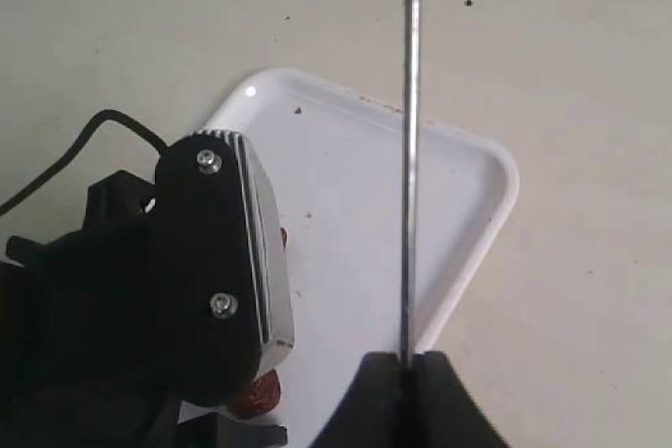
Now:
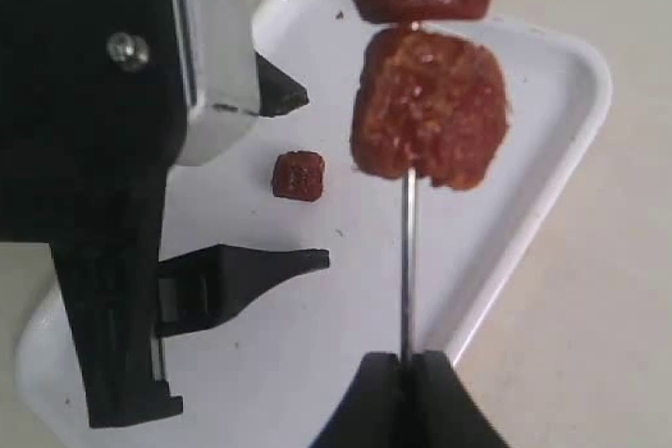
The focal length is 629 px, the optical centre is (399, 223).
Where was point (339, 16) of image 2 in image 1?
[298, 111]
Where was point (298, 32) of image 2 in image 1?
[261, 123]
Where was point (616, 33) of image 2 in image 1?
[521, 139]
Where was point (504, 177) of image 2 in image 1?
[437, 248]
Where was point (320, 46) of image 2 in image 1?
[281, 136]
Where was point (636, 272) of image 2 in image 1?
[540, 324]
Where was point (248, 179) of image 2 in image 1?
hidden
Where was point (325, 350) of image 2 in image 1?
[285, 395]
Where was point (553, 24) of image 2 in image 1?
[474, 129]
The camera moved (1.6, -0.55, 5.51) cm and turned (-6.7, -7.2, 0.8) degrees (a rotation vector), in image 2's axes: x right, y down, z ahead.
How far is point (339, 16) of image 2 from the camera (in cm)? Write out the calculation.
Same point in image 1: (298, 111)
Lens distortion: small
Without the rotation = (298, 111) rotated by (6.7, 7.2, -0.8) degrees = (374, 36)
Shift in x = 374 - 339 = 35 px
Pixels from centre = 374 - 399 = -25 px
Depth = (focal length × move right - pixels from centre × move ahead) / shift = (629 × 1.6 - (-25) × 5.51) / 35 = (1006.4 - (-137.75)) / 35 = 1144.15 / 35 = 32.7 cm
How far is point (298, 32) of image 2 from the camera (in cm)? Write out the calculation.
Same point in image 1: (261, 123)
Lens distortion: small
Without the rotation = (261, 123) rotated by (6.7, 7.2, -0.8) degrees = (338, 50)
Shift in x = 338 - 298 = 40 px
Pixels from centre = 338 - 399 = -61 px
Depth = (focal length × move right - pixels from centre × move ahead) / shift = (629 × 1.6 - (-61) × 5.51) / 40 = (1006.4 - (-336.11)) / 40 = 1342.51 / 40 = 33.6 cm
